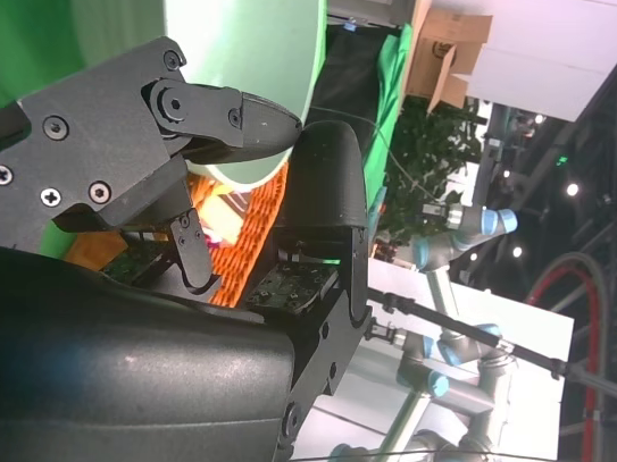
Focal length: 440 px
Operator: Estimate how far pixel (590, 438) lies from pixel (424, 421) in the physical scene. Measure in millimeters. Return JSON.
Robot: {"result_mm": 2346}
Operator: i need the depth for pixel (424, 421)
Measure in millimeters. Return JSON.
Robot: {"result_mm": 1623}
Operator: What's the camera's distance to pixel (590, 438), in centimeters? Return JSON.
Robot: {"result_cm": 315.7}
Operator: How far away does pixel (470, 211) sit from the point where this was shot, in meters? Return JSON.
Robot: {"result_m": 1.245}
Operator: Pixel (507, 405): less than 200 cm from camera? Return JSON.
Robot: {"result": true}
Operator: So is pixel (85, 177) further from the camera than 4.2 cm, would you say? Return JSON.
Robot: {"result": true}
